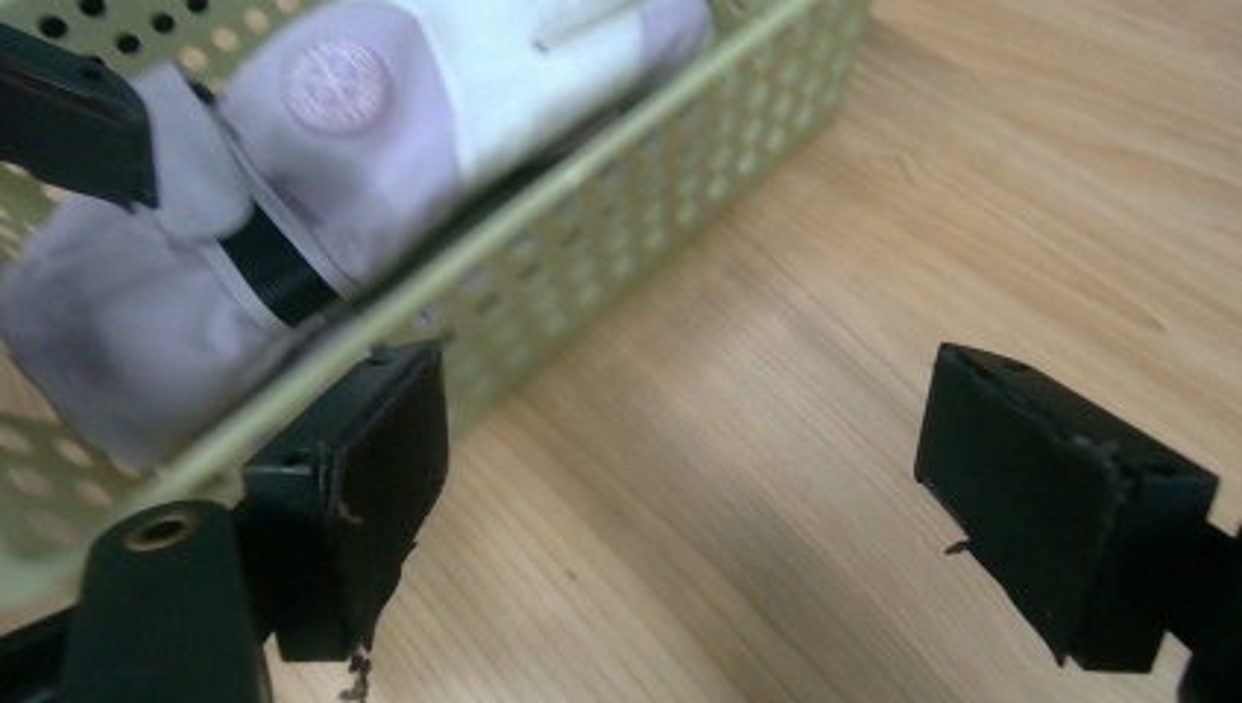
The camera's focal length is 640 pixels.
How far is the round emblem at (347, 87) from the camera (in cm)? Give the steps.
True size ~ 3.0 cm
Endpoints: (285, 87), (388, 87)
Size in the image = 388 - 285 = 103 px
Depth = focal length * true size / size in the image = 640 * 3.0 / 103 = 18.6 cm
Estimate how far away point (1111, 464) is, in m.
0.065
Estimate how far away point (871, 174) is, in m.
0.241
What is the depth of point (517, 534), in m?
0.196
